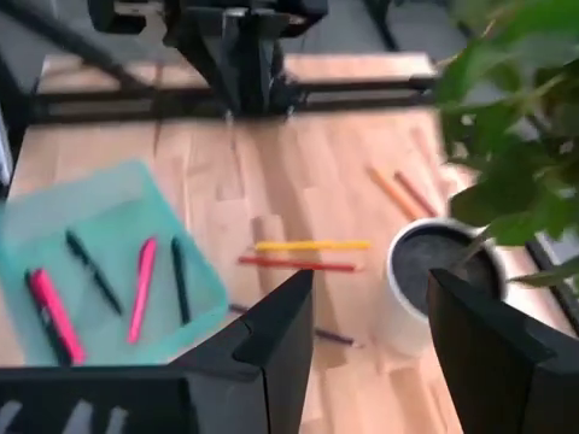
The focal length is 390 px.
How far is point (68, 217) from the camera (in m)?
0.511
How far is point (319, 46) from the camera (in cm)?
250.8
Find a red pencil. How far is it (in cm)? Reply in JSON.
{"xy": [247, 259], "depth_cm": 52.7}
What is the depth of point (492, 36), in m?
0.194
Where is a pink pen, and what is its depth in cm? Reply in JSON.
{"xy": [151, 245], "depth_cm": 50.7}
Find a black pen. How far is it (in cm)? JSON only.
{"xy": [75, 245], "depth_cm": 49.4}
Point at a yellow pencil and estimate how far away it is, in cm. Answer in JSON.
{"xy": [354, 245], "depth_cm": 56.7}
